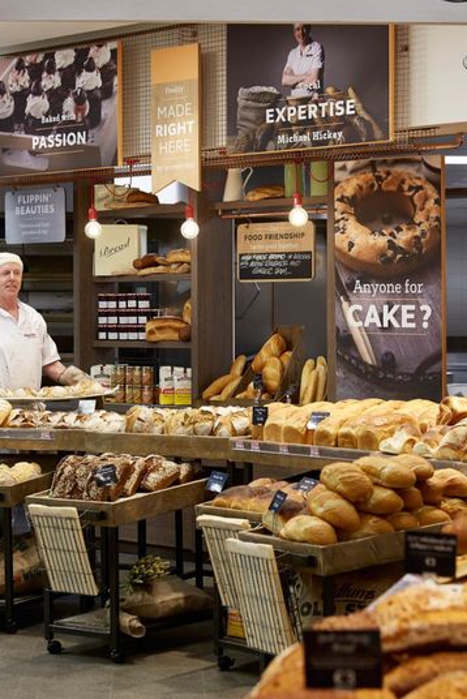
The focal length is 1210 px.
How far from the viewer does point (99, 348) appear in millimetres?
9007

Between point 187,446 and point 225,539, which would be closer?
point 225,539

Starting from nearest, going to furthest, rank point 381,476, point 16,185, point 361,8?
1. point 361,8
2. point 381,476
3. point 16,185

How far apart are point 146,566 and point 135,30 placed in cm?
398

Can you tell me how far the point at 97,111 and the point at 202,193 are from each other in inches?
35.8

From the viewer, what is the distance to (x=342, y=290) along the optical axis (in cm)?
753

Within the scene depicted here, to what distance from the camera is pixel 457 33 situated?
6730 mm

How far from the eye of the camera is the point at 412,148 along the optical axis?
282 inches

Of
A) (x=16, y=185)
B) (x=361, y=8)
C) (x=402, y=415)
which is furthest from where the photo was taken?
(x=16, y=185)

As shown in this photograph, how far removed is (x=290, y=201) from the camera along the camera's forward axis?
7906mm

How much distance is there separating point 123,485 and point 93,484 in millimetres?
141

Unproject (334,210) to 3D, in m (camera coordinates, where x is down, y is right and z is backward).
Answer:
(-0.87, 0.63, -7.54)

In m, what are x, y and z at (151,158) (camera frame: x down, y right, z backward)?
(-1.24, -0.53, -7.89)

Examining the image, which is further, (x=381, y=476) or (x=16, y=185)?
(x=16, y=185)

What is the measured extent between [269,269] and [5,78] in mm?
2447

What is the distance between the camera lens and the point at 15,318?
783cm

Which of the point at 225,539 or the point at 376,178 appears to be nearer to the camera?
the point at 225,539

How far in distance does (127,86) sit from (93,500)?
3.71 metres

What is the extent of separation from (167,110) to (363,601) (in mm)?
4287

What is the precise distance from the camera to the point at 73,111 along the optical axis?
8.38 metres

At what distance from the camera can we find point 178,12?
310 centimetres

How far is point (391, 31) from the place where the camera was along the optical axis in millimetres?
6957

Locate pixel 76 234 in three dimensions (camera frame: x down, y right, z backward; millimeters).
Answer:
(-842, -1146, -8852)
